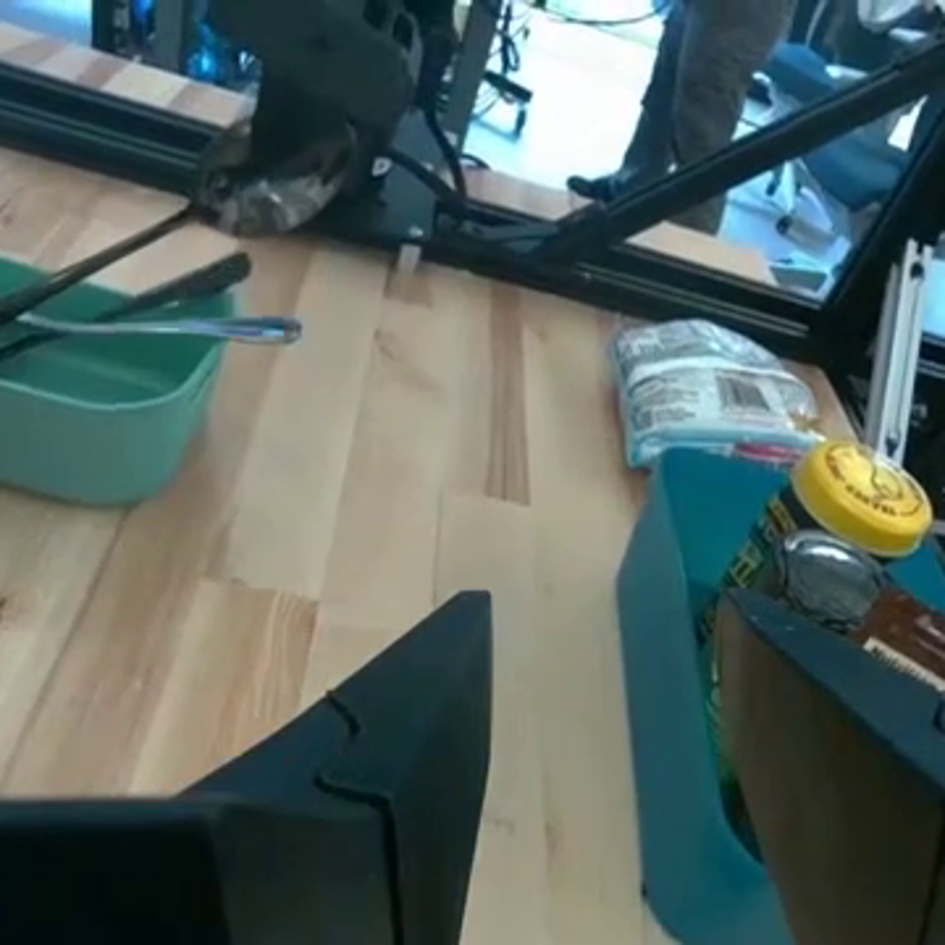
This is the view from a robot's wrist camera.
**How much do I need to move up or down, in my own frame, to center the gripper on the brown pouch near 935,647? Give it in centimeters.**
The vertical component of the brown pouch near 935,647's offset from the gripper axis, in the wrist image, is 6.8 centimetres down.

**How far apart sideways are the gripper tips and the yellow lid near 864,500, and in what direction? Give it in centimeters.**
To line the gripper up with the yellow lid near 864,500, it needs to move 9.9 centimetres to the right.

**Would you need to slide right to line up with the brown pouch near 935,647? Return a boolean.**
True

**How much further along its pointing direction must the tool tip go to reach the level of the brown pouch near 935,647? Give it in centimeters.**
Projected onto the approach axis, the distance from the fingertips to the brown pouch near 935,647 comes to 10.8 centimetres.

